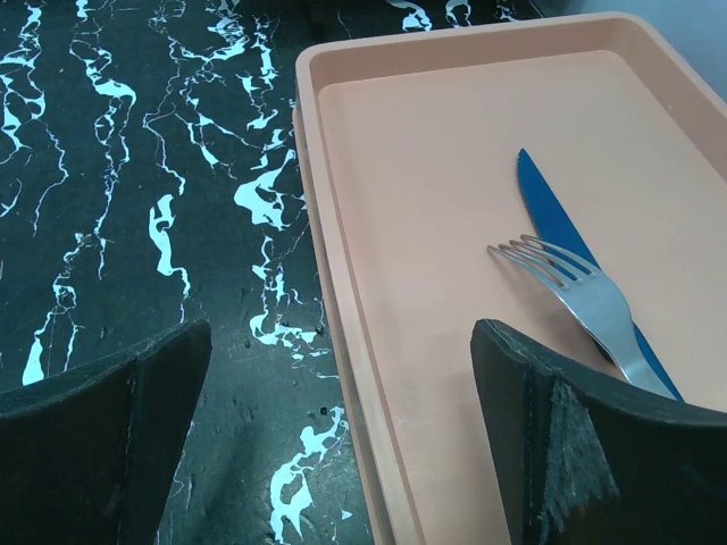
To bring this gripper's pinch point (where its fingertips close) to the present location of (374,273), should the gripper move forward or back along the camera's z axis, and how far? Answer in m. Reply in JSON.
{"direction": "forward", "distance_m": 0.054}

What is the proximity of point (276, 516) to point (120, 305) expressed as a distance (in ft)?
0.393

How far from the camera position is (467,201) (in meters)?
0.225

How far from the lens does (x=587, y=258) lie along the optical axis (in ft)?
0.642

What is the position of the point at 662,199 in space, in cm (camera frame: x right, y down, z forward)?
(15.6, -4.0, 23.1)

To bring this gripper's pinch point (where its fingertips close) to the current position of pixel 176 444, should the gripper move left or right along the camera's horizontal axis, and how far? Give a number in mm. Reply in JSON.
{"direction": "left", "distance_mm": 43}

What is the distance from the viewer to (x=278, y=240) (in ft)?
0.757

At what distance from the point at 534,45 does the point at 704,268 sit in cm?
16.6

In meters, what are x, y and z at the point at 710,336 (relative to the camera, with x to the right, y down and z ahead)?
(0.152, 0.026, 0.194)

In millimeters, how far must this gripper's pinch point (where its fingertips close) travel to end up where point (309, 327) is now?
60

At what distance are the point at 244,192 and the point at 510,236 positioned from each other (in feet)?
0.468

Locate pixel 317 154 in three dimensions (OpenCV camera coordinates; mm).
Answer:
(-22, -57, 209)

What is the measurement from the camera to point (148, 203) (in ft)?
0.789

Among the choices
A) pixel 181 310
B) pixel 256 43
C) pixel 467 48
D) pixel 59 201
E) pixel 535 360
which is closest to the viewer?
pixel 535 360

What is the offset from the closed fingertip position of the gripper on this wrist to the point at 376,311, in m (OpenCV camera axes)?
(0.013, -0.002, 0.045)

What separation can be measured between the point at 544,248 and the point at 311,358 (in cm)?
11.5

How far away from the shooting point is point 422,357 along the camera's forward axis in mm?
186

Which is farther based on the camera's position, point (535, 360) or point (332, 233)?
point (332, 233)

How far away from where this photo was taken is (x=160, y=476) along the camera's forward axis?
10.9 centimetres

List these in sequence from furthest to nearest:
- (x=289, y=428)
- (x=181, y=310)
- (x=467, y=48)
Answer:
(x=467, y=48) → (x=181, y=310) → (x=289, y=428)

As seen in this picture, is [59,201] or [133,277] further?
[59,201]

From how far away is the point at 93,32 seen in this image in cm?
31.9

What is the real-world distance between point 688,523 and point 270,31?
35.9 centimetres

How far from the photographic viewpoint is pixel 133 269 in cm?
22.0

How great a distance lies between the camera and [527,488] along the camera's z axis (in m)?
0.103

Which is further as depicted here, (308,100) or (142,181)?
(142,181)

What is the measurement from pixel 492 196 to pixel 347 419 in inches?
5.12
